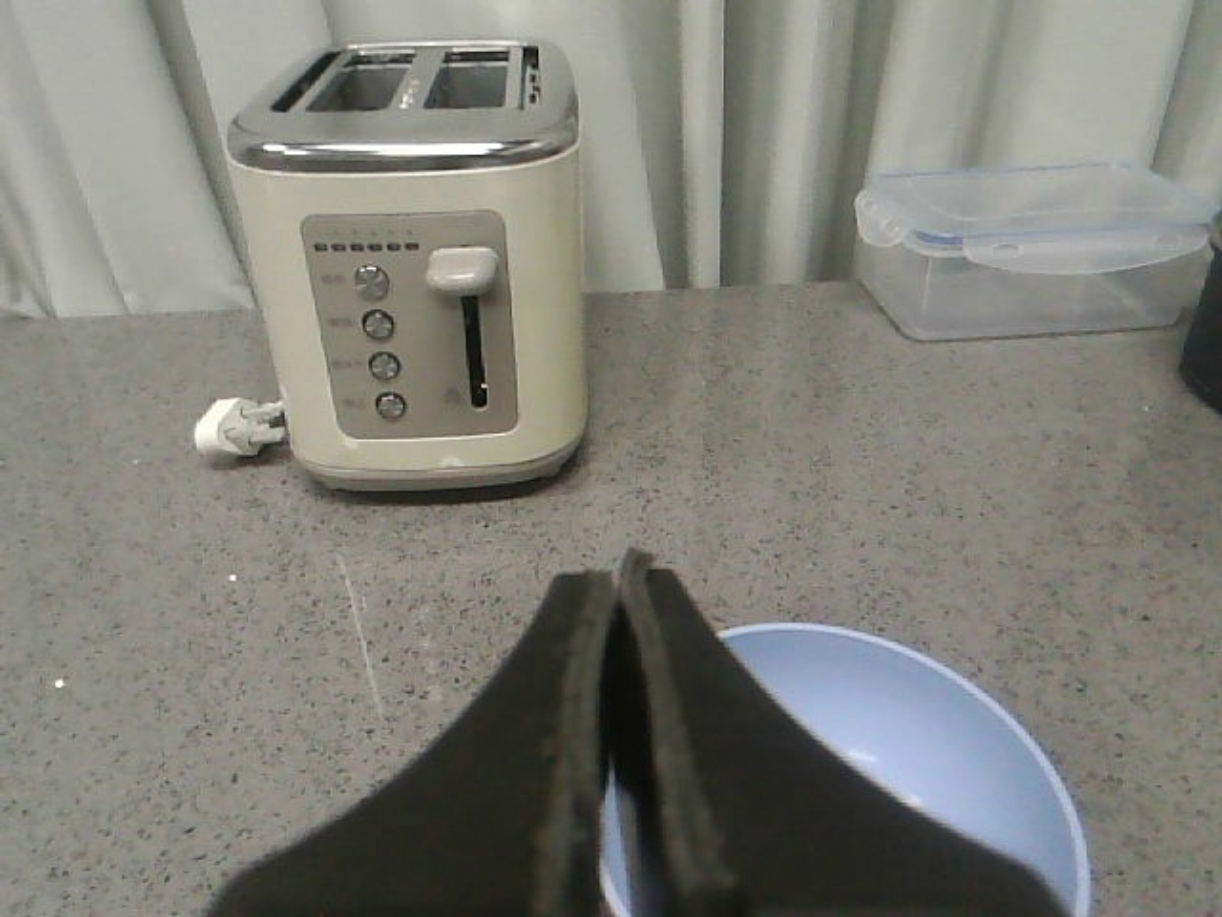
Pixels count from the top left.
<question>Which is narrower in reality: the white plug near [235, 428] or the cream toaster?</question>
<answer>the white plug</answer>
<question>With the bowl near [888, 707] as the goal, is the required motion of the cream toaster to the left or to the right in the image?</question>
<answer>right</answer>
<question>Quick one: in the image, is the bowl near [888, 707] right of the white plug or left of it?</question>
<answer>right</answer>
